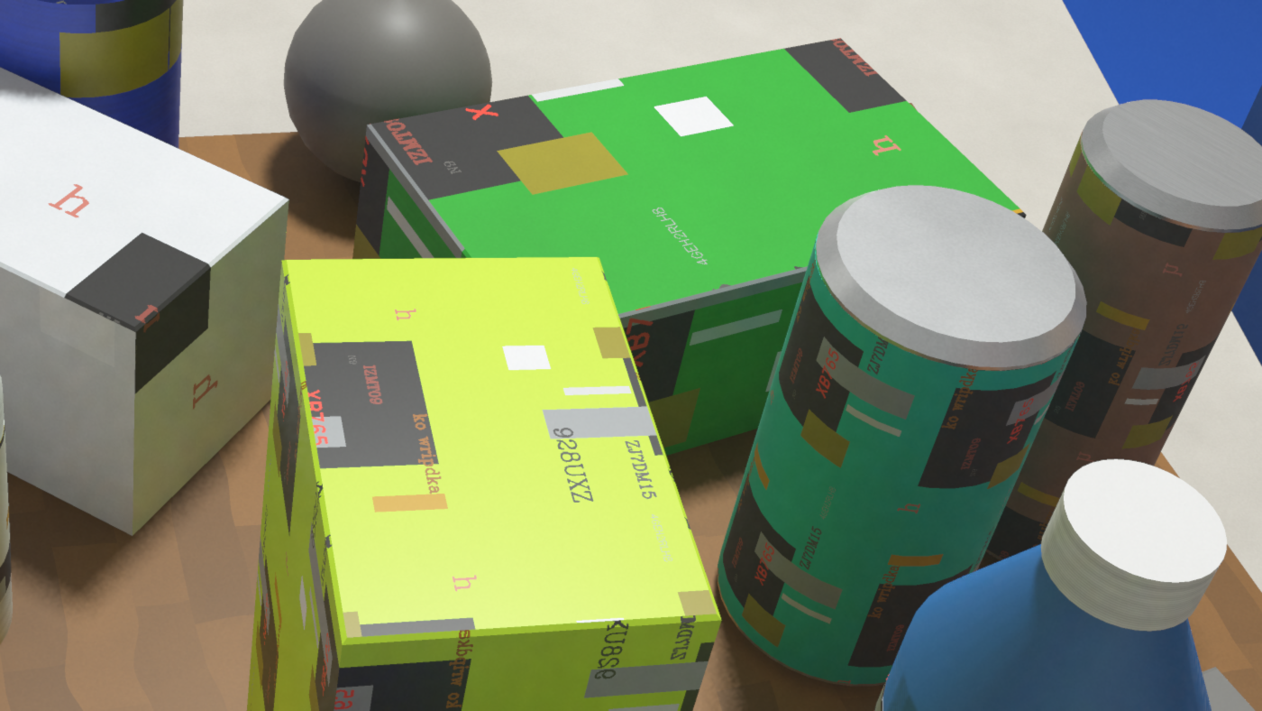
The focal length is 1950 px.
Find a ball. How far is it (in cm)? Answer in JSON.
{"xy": [379, 71], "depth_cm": 59.5}
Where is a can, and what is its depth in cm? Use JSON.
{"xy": [1147, 286], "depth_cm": 48.7}
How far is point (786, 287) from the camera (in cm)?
54.5
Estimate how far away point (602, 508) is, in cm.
33.8
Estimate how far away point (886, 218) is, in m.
0.467
